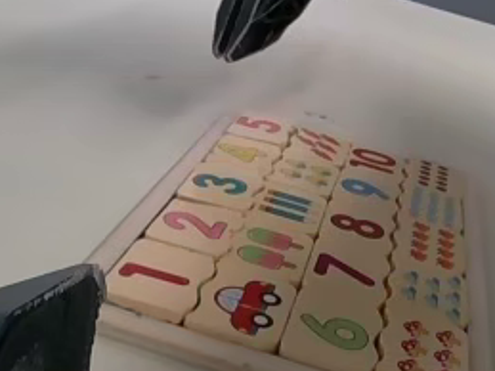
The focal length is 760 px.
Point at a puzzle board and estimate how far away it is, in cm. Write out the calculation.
Pixel: (299, 261)
Opposite edges: (135, 209), (486, 314)
Apparent size = sqrt((486 - 135)**2 + (314 - 209)**2) = 366 px
Real size ~ 13.1 cm
Distance from the camera = focal length * real size / apparent size = 760 * 13.1 / 366 = 27.2 cm
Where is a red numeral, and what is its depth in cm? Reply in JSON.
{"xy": [176, 218], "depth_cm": 27.1}
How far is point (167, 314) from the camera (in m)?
0.220
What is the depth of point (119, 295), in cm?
22.3
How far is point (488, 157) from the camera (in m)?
0.425
